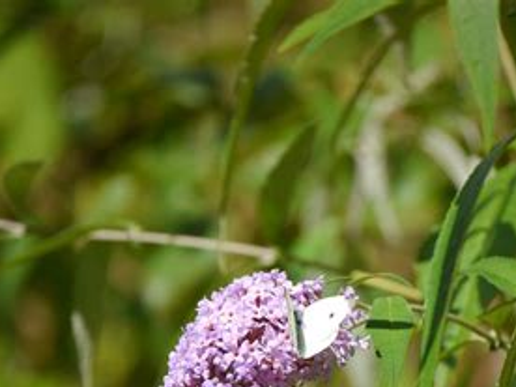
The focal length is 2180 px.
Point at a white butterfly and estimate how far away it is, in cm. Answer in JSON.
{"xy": [316, 324], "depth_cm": 85.6}
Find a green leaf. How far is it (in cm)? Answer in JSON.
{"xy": [449, 268], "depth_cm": 81.4}
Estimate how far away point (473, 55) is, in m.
0.81
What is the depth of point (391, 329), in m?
0.85
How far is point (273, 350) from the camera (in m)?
0.86
